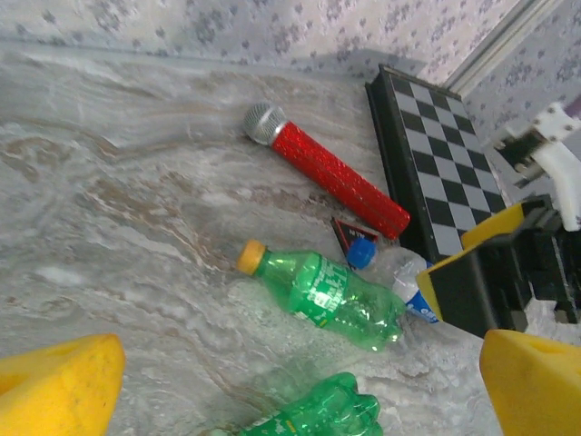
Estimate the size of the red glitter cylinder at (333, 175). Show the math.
Physical span ~ 18.2 cm
Opposite edges: (279, 133), (403, 230)
Span in the image = sqrt((403 - 279)**2 + (230 - 133)**2) = 157 px
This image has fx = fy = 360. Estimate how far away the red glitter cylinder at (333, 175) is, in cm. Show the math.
Depth = focal length * physical span / span in the image = 360 * 18.2 / 157 = 41.7 cm
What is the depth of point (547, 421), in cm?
6.9
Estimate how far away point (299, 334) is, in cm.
33.6
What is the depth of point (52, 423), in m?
0.069
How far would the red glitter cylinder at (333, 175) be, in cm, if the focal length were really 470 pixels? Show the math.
Depth = focal length * physical span / span in the image = 470 * 18.2 / 157 = 54.5 cm
